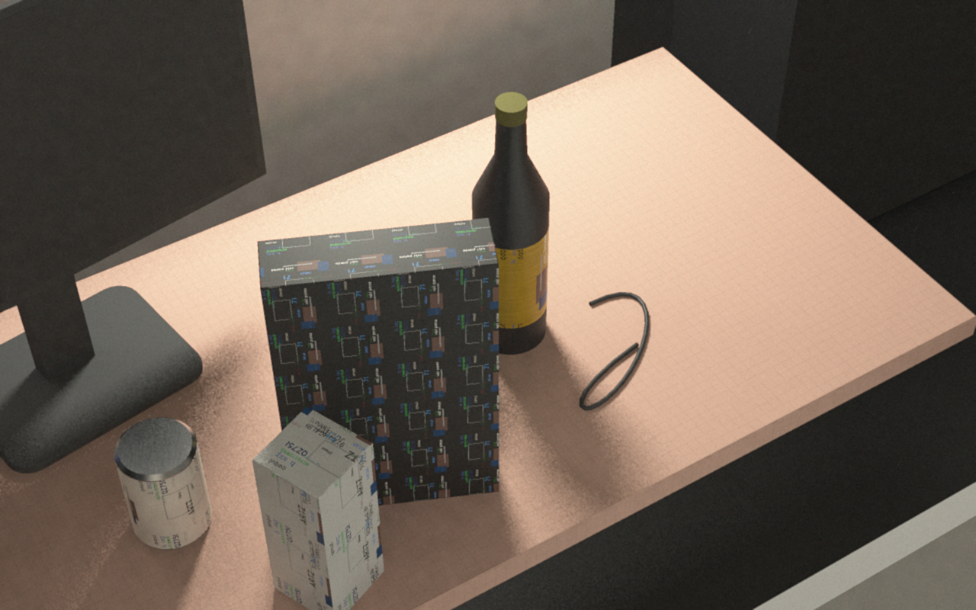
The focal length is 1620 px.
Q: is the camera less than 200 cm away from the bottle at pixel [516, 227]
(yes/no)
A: Yes
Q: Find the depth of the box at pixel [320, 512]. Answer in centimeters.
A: About 133 cm
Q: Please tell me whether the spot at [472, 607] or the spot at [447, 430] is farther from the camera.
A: The spot at [472, 607]
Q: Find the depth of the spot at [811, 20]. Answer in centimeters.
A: About 250 cm
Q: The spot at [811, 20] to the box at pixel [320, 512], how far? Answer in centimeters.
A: About 146 cm
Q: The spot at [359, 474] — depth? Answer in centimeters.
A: About 136 cm
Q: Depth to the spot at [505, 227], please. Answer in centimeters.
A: About 155 cm
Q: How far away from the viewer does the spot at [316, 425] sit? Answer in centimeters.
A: About 137 cm
